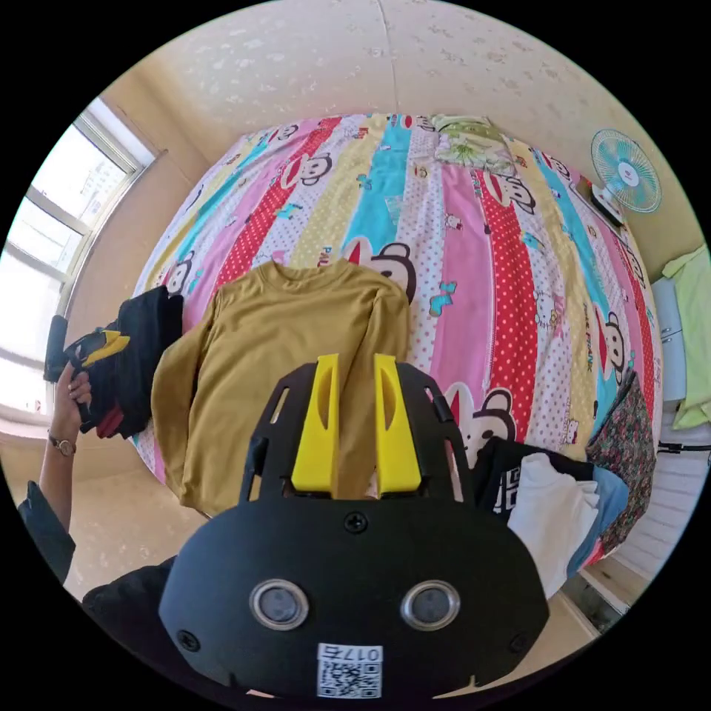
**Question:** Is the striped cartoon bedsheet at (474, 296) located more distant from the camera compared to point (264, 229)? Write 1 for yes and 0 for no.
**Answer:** 0

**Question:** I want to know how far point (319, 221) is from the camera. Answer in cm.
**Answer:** about 41.8 centimetres

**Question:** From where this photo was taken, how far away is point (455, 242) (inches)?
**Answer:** about 14.5 inches

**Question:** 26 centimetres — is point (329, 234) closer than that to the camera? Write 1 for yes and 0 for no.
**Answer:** 0

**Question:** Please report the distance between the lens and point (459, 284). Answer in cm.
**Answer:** about 35.2 centimetres

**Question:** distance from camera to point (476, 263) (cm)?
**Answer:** about 35.3 centimetres

